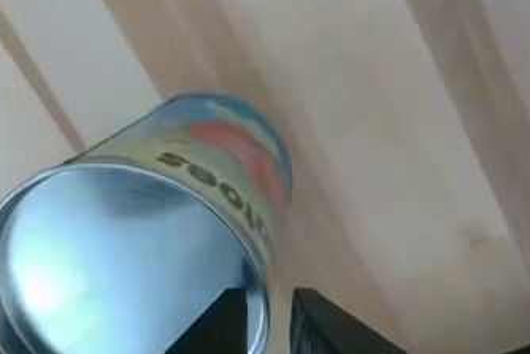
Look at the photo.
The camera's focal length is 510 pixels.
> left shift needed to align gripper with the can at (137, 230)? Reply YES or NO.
YES.
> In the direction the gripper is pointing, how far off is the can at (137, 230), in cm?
1.5 cm forward.
